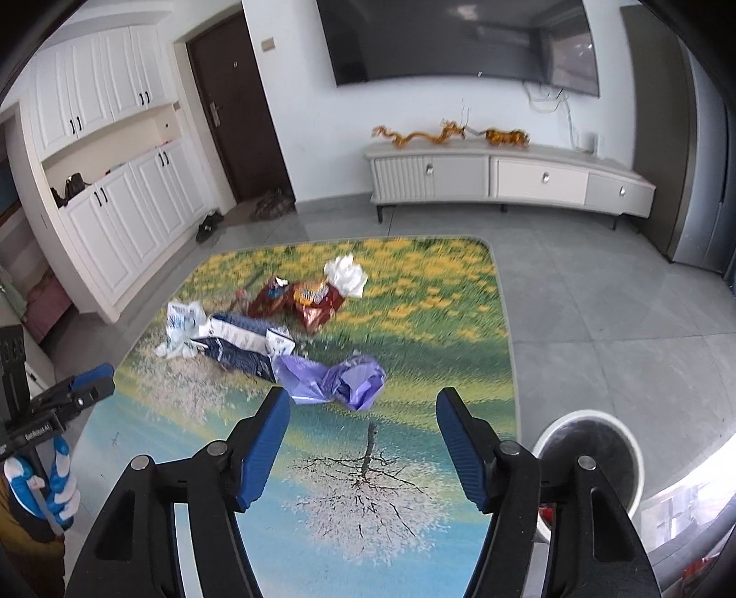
| camera depth of pixel column 263, row 326 (cm) | 32.3 |
| straight-line distance the purple bag at pixel column 334, row 379 to the tabletop at pixel column 322, row 529 (cm) | 13.1 |
| distance camera to the tabletop at pixel column 322, row 529 (cm) | 17.7 |
| nearest pick (the purple bag at pixel column 334, row 379, pixel column 311, row 126) | purple bag at pixel column 334, row 379 |
| Euclidean pixel column 171, row 354–pixel column 311, row 126 (cm) | 165.0 |
